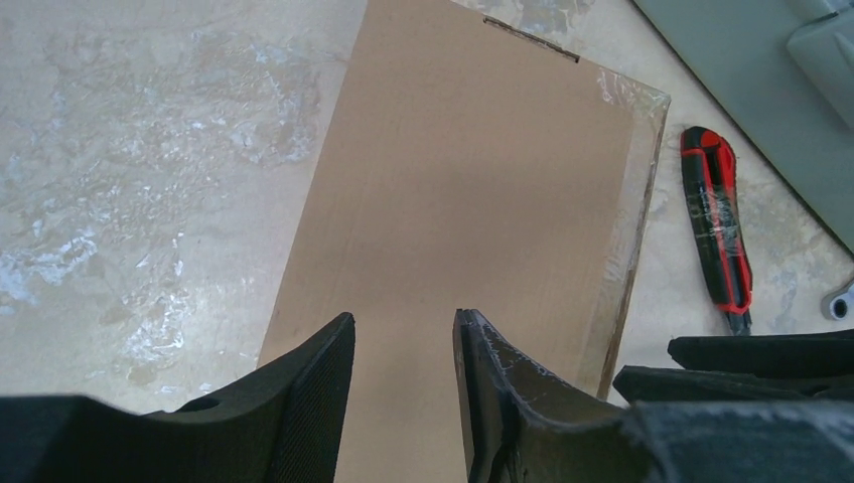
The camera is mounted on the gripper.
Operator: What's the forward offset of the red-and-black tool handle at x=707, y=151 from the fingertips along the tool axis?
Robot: 18.6 cm
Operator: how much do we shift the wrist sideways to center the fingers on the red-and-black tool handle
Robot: Right by 21.5 cm
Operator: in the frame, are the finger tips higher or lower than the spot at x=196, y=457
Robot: Higher
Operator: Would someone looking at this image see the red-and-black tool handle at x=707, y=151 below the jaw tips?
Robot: No
